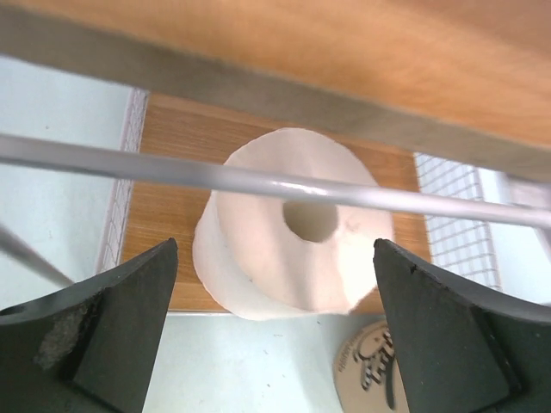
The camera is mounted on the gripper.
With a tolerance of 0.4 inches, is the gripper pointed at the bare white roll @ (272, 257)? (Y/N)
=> N.
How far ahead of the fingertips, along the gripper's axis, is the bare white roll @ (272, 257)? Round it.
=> Roughly 1 centimeter ahead of the tips.
